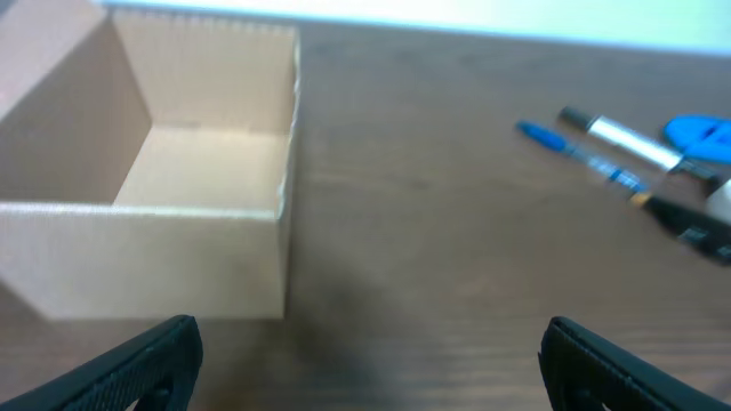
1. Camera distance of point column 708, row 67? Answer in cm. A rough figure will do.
Point column 708, row 67 sits about 64cm away.
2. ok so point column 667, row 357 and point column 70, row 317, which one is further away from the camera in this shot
point column 667, row 357
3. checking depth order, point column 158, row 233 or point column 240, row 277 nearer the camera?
I'd say point column 158, row 233.
